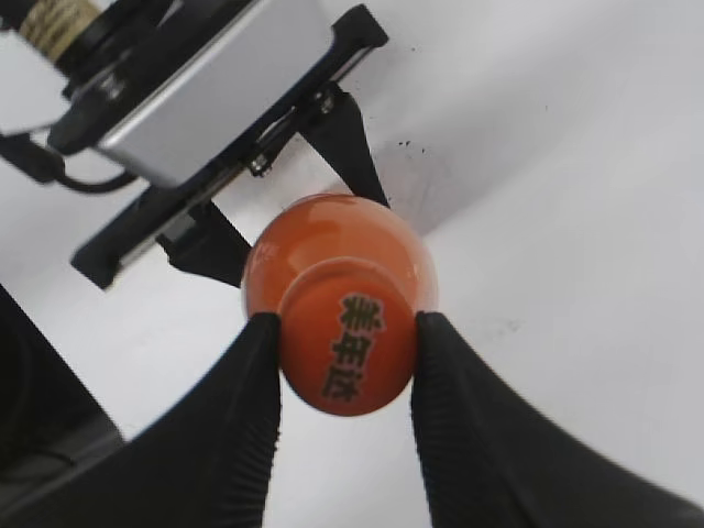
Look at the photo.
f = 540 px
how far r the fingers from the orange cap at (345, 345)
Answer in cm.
1.3 cm
